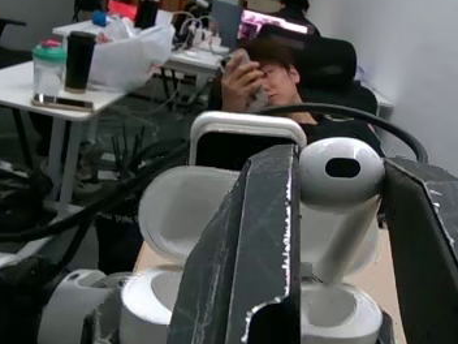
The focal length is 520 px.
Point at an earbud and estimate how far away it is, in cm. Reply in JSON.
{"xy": [342, 170], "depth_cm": 10.1}
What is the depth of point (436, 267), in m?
0.07
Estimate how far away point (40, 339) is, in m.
0.26
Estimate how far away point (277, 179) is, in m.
0.08
